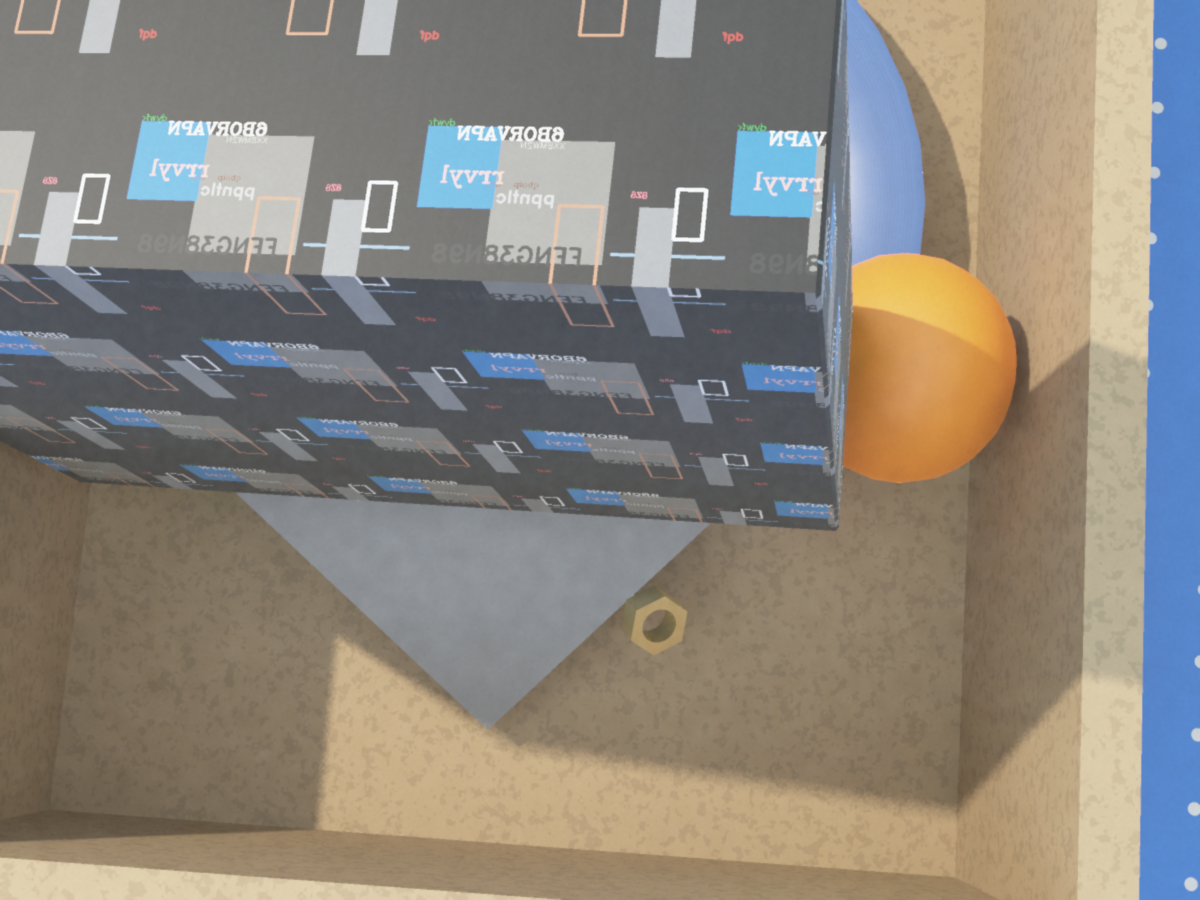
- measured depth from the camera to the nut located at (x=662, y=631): 44.6 cm.
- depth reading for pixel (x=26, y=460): 42.2 cm.
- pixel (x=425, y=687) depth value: 46.6 cm.
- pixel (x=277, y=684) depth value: 46.6 cm.
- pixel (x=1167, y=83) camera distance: 50.1 cm.
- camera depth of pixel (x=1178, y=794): 46.5 cm.
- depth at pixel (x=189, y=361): 30.3 cm.
